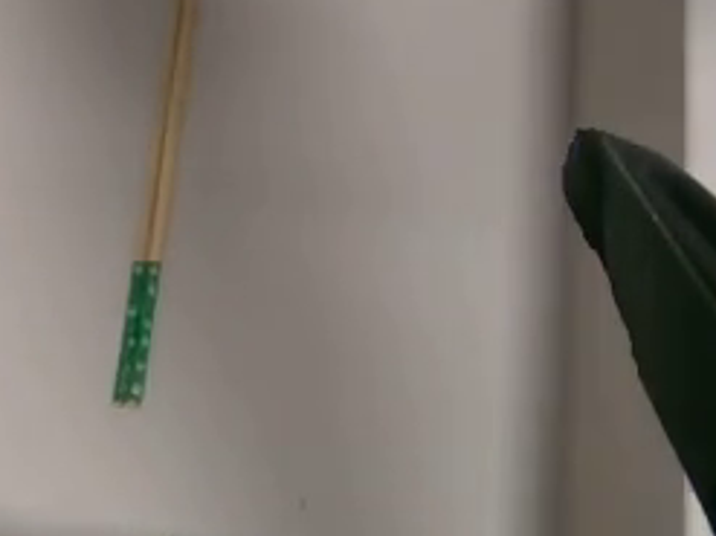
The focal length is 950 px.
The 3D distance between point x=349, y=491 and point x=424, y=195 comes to 15.1 centimeters.
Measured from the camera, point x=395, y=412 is 48.8 centimeters away.
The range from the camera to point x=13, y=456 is 46.5 centimeters.
